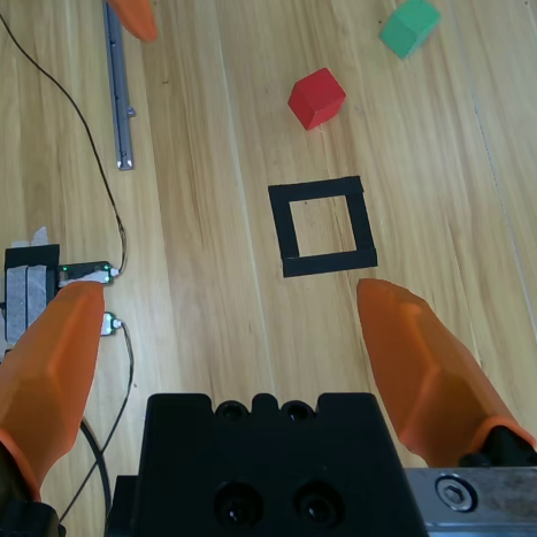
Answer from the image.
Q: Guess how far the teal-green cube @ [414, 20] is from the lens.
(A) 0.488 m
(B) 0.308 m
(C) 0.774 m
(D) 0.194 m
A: (A) 0.488 m
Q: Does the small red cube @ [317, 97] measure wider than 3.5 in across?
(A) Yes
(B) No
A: (B) No
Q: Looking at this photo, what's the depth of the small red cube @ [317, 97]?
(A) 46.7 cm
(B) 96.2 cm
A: (A) 46.7 cm
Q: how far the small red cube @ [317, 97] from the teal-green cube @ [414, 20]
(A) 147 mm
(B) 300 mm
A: (A) 147 mm
